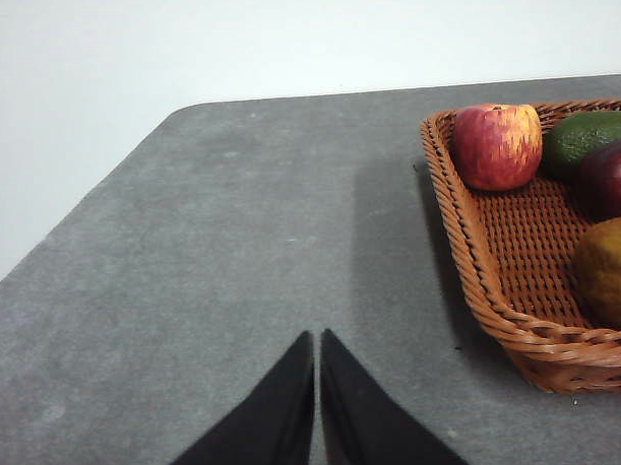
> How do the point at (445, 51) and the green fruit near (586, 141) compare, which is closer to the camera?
the green fruit near (586, 141)
